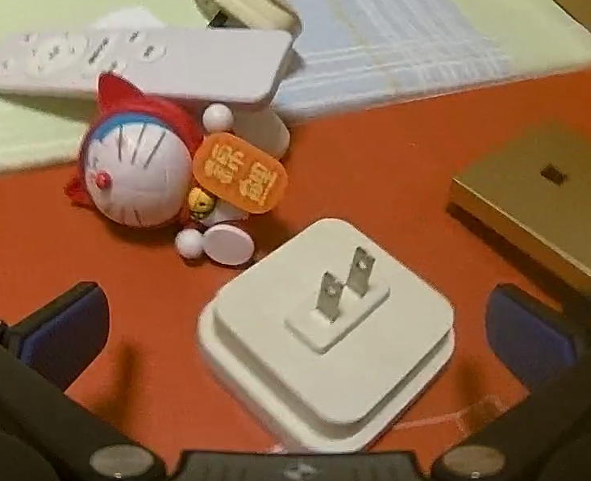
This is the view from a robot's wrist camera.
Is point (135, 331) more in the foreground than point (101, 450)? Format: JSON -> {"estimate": false}
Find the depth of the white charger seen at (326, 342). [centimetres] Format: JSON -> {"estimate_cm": 13.5}
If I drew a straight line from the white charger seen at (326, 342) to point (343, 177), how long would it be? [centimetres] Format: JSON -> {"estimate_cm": 12.0}
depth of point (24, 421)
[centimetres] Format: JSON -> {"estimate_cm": 7.2}
